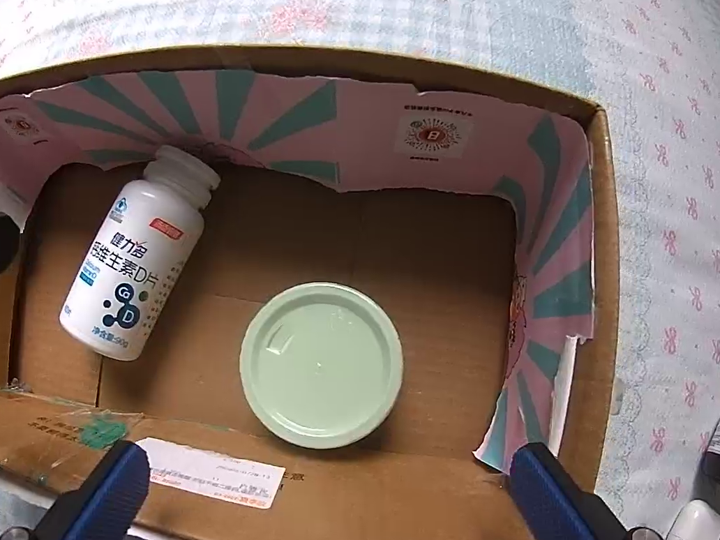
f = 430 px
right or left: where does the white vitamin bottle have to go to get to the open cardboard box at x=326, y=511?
right
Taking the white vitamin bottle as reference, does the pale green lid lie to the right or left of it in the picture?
right
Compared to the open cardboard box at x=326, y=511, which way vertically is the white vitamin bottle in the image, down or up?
up
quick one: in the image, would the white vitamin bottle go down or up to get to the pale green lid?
down
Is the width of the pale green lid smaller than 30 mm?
no
